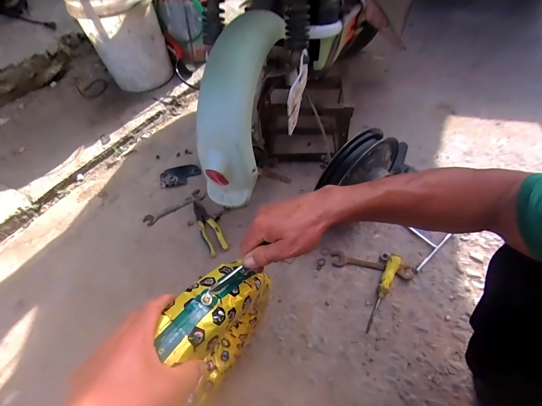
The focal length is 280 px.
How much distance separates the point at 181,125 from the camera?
115.9 cm

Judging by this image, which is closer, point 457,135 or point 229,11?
point 457,135

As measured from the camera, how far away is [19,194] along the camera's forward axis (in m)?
0.939

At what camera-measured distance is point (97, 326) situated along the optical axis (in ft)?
2.296

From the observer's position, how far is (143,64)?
3.943 ft

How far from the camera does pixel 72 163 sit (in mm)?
1024

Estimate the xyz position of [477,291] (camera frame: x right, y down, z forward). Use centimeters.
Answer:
(50.8, 21.8, 68.4)

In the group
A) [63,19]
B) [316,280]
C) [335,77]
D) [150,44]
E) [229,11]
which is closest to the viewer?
[316,280]

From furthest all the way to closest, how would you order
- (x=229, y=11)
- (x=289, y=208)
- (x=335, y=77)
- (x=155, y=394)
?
(x=229, y=11), (x=335, y=77), (x=289, y=208), (x=155, y=394)

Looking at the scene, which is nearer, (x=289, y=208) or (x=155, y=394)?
(x=155, y=394)

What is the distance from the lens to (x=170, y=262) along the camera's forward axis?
30.11 inches

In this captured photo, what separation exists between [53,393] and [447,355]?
877 millimetres

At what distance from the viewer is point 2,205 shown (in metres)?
0.916

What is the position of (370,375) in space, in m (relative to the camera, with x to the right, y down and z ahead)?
(0.211, 0.366, 0.591)

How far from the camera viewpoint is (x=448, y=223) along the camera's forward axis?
0.361 meters

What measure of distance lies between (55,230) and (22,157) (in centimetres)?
44.1

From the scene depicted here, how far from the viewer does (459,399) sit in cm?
55.9

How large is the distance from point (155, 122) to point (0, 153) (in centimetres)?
57.8

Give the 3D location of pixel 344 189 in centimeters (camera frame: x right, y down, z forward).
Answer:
(9.2, -1.7, 34.9)

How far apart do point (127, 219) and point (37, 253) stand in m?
0.251

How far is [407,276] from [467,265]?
0.168 meters

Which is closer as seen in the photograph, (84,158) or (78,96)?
(84,158)

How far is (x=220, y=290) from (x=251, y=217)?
1.621 ft
